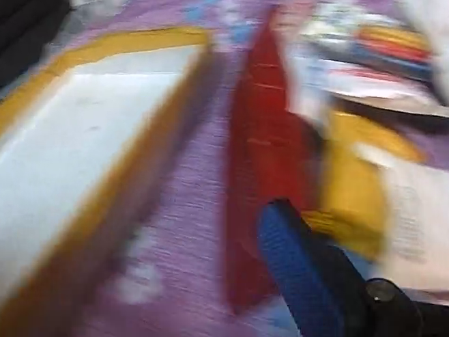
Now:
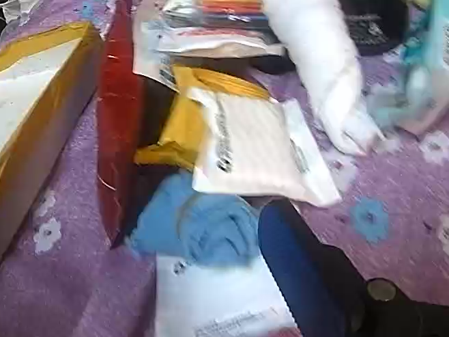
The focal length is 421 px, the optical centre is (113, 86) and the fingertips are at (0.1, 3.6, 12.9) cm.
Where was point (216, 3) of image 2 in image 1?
[379, 41]
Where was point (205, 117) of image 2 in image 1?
[384, 186]
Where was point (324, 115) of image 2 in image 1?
out of view
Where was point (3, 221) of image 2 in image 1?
[89, 254]
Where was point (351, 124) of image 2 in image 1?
out of view
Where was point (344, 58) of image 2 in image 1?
out of view
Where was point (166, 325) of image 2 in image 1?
out of view
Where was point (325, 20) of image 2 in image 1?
out of view
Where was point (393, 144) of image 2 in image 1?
out of view
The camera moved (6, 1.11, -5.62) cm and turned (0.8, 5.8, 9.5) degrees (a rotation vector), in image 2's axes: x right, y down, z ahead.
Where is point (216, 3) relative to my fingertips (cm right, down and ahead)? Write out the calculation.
Same point in image 1: (379, 41)
Lens distortion: too large to triangulate
Depth by eye ~ 28.7 cm
Right of the camera ~ 7.3 cm
Down from the camera ~ -5.9 cm
From the fingertips = (right, down, depth) - fingertips = (7.3, -5.9, 28.7) - (0.1, 3.6, 12.9) = (7.2, -9.5, 15.8) cm
Between the fingers? no
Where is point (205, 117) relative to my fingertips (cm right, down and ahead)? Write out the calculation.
Same point in image 1: (384, 186)
Lens distortion: too large to triangulate
Depth by eye ~ 23.0 cm
Right of the camera ~ 5.2 cm
Down from the camera ~ 1.7 cm
From the fingertips = (right, down, depth) - fingertips = (5.2, 1.7, 23.0) - (0.1, 3.6, 12.9) = (5.1, -1.9, 10.1) cm
Between the fingers? no
